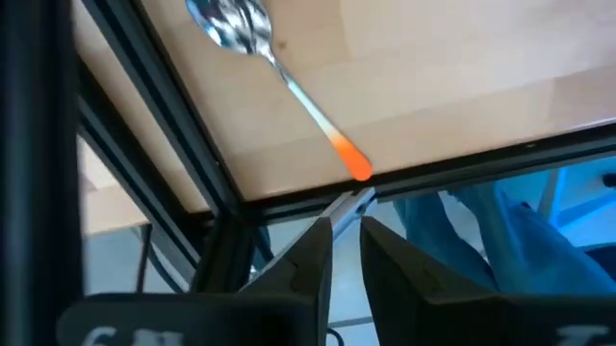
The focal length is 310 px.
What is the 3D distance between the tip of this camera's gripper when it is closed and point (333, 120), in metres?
0.13

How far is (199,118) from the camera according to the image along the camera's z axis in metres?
0.23

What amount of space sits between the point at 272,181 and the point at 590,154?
0.792ft

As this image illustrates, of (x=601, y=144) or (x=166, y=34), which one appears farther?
(x=601, y=144)

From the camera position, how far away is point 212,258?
0.749ft

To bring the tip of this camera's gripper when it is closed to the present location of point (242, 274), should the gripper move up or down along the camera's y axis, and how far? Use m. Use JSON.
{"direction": "down", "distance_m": 0.053}

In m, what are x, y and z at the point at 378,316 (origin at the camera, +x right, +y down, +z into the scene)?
(0.017, 0.036, 0.080)

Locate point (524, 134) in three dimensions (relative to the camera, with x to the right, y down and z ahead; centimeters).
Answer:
(16.2, -3.2, 23.5)

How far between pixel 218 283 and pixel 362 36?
0.19 metres

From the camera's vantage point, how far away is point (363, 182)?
262mm

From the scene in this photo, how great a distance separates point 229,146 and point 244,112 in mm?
33

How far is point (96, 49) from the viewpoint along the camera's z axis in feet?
0.64

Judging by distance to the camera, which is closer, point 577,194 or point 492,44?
point 492,44

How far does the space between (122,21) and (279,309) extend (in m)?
0.20

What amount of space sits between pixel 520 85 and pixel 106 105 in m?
0.28

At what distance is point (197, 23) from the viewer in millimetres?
185

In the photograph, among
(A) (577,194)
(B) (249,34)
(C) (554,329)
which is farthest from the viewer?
(A) (577,194)

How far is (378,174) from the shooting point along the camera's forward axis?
0.26 m

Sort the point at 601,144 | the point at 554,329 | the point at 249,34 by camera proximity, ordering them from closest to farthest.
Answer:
the point at 554,329
the point at 249,34
the point at 601,144

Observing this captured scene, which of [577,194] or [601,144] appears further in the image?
[577,194]

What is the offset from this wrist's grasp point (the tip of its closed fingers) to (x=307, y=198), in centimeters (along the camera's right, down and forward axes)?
(-1.3, 0.0, 16.1)

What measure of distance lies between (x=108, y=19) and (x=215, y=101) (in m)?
0.07

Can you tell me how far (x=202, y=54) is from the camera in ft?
0.65

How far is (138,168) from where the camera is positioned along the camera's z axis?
23.6 cm

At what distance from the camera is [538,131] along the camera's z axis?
0.23m

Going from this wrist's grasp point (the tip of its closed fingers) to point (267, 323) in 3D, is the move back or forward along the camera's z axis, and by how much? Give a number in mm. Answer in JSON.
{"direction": "back", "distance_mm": 74}

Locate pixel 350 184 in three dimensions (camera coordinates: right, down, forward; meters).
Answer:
(0.034, 0.007, 0.264)
